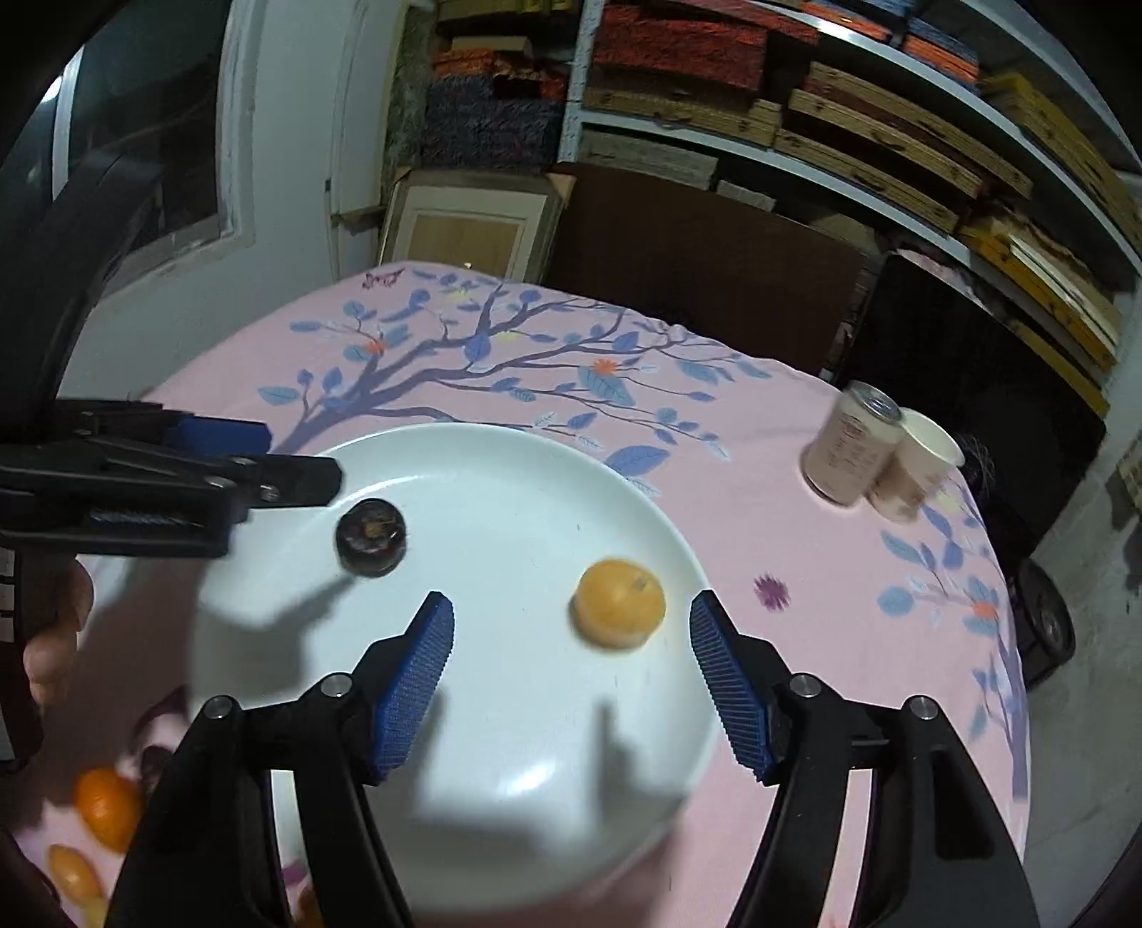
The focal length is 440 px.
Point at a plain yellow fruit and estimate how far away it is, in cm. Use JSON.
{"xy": [620, 600], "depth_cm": 19.3}
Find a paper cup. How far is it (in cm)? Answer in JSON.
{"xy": [926, 452], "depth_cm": 27.0}
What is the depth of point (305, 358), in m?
0.361
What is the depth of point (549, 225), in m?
1.086
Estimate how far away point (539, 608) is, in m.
0.222
